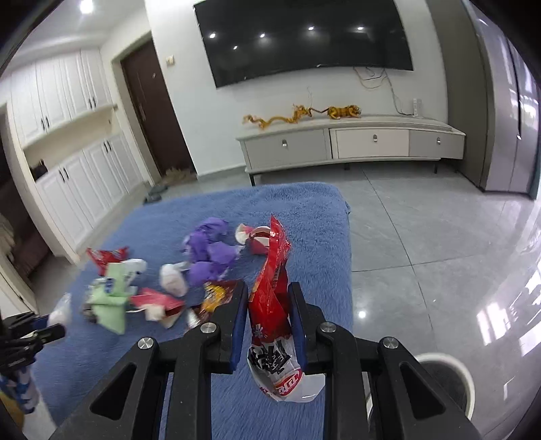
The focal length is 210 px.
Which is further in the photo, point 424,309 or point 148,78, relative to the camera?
point 148,78

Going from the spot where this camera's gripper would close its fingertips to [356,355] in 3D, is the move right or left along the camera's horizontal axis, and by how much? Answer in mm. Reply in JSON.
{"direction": "right", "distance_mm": 30}

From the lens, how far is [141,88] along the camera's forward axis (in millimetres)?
1771

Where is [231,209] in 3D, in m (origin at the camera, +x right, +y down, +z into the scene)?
(-0.066, -0.049, 0.383)

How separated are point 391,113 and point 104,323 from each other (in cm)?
192.6

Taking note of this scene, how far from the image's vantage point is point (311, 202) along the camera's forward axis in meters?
0.34

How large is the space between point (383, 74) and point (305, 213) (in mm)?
1617

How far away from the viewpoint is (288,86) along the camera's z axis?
1.26 meters

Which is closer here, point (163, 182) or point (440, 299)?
point (440, 299)

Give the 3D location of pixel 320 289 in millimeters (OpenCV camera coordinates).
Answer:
(57, 56, 211)

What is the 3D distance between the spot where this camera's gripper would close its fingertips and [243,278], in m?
0.12

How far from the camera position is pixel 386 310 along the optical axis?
600mm

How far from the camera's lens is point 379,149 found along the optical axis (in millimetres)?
1206

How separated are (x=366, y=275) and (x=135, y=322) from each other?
76.5 cm

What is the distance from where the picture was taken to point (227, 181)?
179.8 centimetres

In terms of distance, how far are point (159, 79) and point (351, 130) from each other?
2249 millimetres

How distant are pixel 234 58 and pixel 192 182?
1.32 meters

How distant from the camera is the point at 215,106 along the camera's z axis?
4.690ft

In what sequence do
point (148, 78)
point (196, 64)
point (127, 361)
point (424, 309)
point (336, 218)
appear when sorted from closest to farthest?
point (127, 361) < point (336, 218) < point (424, 309) < point (196, 64) < point (148, 78)

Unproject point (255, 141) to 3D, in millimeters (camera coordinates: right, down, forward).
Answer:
(-81, -641, 1317)

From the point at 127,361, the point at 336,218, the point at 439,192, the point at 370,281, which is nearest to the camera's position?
the point at 127,361

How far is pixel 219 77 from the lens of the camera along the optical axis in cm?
120.7

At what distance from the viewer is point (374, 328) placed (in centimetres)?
56.7

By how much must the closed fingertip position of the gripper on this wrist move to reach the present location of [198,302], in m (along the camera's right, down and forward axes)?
(-0.083, 0.043, 0.104)

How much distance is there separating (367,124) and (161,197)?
1.99 metres

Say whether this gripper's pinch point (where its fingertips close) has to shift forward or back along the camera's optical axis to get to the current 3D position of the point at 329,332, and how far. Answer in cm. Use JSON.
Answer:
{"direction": "back", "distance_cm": 5.6}

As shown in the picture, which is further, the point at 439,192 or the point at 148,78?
the point at 148,78
